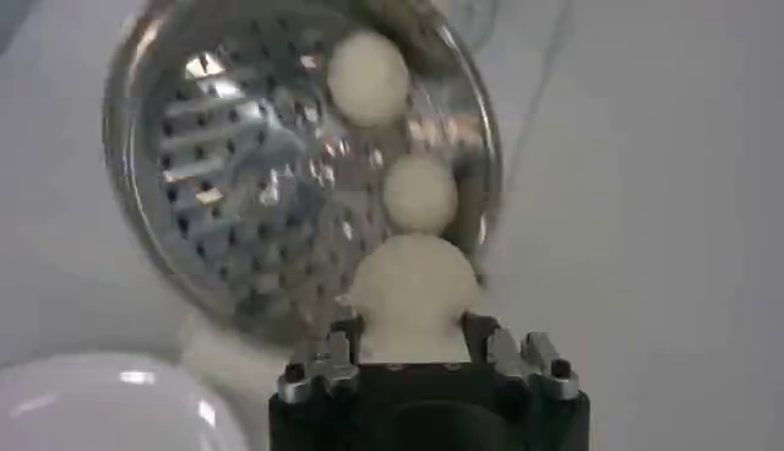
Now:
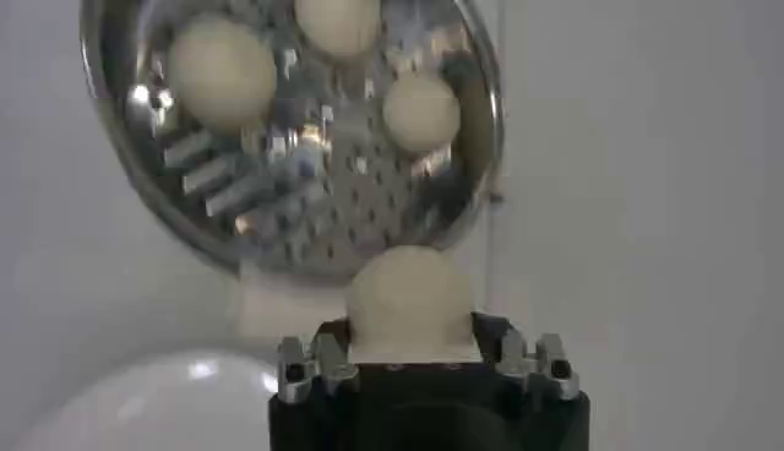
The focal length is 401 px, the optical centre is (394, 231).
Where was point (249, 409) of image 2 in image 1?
[182, 430]
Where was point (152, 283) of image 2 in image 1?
[124, 282]
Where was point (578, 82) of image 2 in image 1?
[590, 183]
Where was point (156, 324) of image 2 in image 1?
[116, 323]
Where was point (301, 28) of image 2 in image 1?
[328, 86]
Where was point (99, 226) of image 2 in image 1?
[90, 215]
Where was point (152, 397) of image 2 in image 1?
[89, 395]
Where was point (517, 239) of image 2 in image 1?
hidden
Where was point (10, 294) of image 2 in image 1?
out of view
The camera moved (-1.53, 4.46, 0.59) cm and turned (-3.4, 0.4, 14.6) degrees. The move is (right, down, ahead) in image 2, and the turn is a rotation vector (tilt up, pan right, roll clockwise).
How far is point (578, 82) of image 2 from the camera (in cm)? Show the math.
Match in image 1: (590, 183)
Lens distortion: small
Without the rotation = (590, 183) rotated by (3.4, -0.4, -14.6) degrees = (567, 111)
Parallax in y = 111 − 82 = 29 px
Pixels from centre = 111 − 231 = -120 px
Depth = (focal length × move down − pixels from centre × move ahead) ÷ parallax = (401 × 4.46 − (-120) × 0.59) ÷ 29 = (1788.46 − (-70.8)) ÷ 29 = 1859.26 ÷ 29 = 64.1 cm
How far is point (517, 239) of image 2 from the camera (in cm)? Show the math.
Match in image 1: hidden, so can't triangulate
Depth ≈ 57.3 cm
